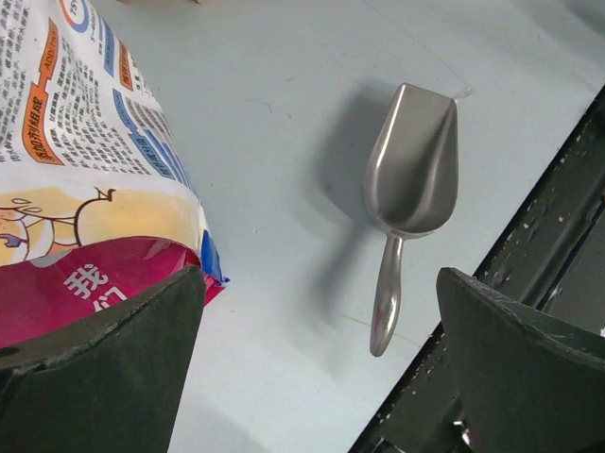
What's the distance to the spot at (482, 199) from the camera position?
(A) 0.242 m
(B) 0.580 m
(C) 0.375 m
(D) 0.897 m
C

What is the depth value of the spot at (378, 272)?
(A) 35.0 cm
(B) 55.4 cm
A

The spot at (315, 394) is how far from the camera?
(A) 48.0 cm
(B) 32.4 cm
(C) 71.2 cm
B

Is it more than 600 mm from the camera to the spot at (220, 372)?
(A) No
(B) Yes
A

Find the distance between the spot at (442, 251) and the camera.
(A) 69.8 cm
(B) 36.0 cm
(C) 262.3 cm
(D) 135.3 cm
B

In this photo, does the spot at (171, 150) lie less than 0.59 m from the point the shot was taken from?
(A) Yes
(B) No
A

